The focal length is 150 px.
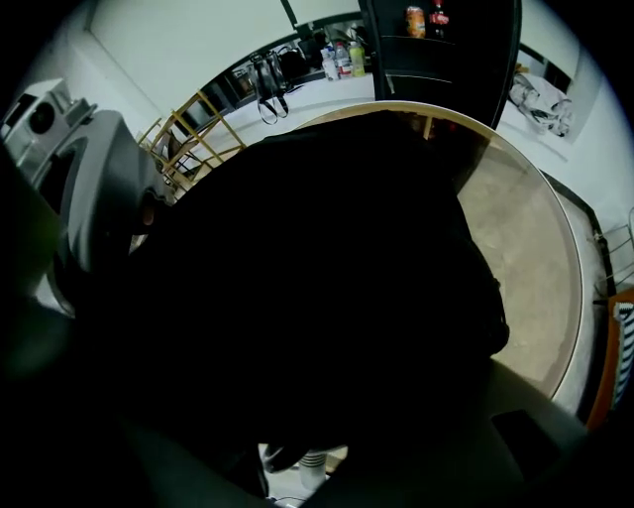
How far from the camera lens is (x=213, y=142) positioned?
41.28 inches

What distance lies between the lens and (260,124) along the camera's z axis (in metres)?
0.88

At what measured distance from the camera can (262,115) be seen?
81.1 centimetres
